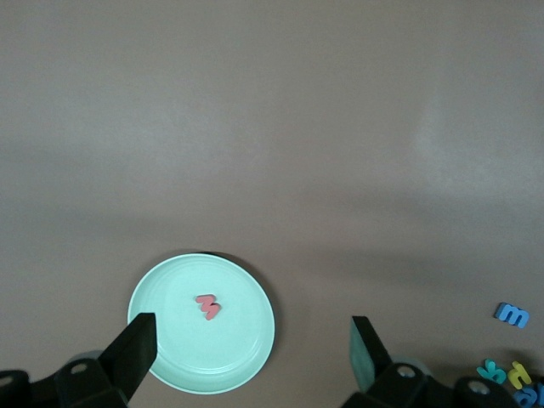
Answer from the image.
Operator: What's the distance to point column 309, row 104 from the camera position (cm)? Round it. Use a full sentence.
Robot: The camera is separated from point column 309, row 104 by 42 cm.
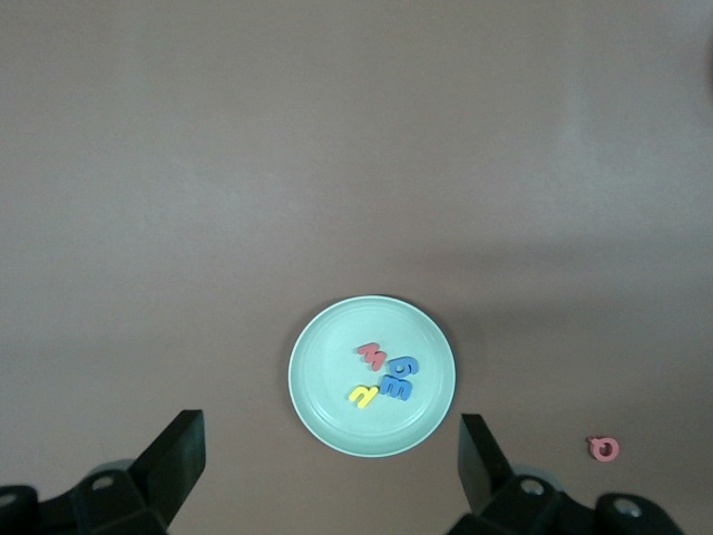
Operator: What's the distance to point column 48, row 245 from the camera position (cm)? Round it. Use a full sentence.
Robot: The camera is separated from point column 48, row 245 by 52 cm.
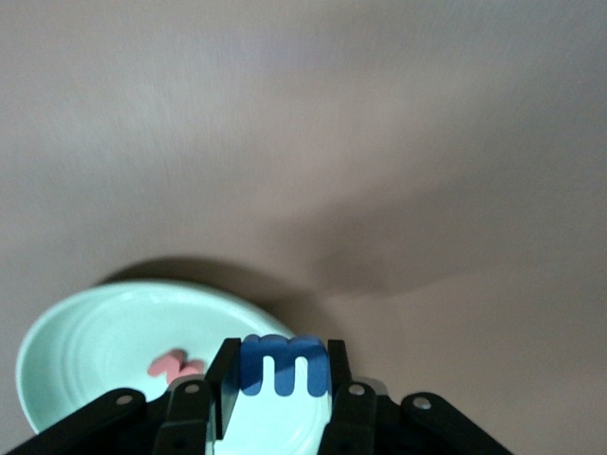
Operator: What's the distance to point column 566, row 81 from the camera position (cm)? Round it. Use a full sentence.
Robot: The camera is separated from point column 566, row 81 by 16 cm.
